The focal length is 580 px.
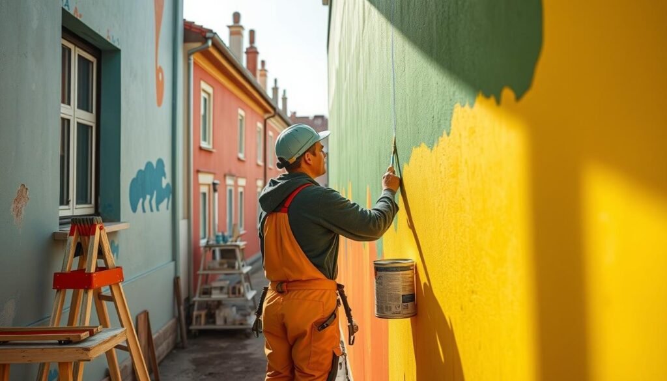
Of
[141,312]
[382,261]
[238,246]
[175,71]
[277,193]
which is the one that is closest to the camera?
[382,261]

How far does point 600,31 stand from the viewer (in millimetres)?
808

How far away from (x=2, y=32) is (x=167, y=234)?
497 cm

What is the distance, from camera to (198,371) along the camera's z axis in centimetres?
812

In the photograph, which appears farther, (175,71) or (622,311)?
(175,71)

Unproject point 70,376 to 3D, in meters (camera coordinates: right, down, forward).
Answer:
(-1.59, 1.12, 3.51)

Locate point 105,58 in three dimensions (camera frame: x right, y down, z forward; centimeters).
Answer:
(-255, -147, 647)

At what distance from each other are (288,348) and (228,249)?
8603mm

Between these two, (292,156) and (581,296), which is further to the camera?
(292,156)

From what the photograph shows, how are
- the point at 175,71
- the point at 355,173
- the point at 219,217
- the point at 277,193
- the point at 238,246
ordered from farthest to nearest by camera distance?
1. the point at 219,217
2. the point at 238,246
3. the point at 175,71
4. the point at 355,173
5. the point at 277,193

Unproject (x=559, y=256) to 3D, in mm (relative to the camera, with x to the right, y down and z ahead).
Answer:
(357, 104, 918)

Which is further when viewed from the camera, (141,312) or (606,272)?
(141,312)

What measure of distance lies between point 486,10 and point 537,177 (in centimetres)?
43

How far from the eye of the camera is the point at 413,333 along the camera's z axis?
2309mm

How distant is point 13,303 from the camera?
4.22 metres

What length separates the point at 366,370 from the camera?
429 cm

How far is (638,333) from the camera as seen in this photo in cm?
74

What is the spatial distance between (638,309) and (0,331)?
3.72m

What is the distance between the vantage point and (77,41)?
586cm

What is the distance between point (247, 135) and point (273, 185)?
51.2ft

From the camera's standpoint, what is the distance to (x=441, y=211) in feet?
5.61

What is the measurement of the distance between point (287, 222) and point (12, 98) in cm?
248

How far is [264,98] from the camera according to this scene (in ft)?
62.8
